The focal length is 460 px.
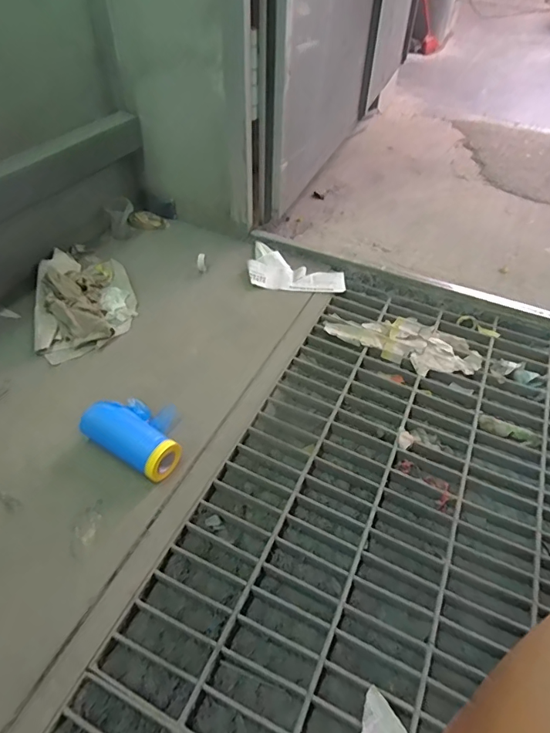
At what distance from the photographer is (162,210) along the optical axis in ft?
4.012

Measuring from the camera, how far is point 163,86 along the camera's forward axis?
0.988 m

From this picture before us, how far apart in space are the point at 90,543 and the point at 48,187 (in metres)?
0.744

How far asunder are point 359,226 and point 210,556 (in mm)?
1054

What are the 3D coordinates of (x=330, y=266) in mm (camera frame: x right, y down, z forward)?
(141, -253, 1136)

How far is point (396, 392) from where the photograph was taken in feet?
3.007

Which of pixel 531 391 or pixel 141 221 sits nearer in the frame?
pixel 531 391

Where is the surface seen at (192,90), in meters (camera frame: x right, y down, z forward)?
(-0.179, -0.603, 0.979)

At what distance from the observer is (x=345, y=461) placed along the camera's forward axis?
31.97 inches

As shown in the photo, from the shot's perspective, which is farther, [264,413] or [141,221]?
[141,221]

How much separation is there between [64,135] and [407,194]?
1.150m

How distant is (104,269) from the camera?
1.063 metres

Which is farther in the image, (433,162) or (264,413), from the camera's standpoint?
(433,162)

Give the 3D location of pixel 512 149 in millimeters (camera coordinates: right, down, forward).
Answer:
(1129, -1032, 2085)

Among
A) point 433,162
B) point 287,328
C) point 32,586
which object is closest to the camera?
point 32,586

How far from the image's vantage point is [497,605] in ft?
2.131

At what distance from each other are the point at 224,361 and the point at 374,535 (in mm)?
428

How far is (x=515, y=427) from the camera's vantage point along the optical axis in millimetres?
847

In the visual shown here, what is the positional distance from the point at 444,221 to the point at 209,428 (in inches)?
39.39

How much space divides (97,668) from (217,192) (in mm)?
988

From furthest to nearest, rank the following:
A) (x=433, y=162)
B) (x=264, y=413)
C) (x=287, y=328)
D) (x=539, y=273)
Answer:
1. (x=433, y=162)
2. (x=539, y=273)
3. (x=287, y=328)
4. (x=264, y=413)

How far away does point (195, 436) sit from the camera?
79.5 cm

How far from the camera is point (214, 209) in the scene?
3.866ft
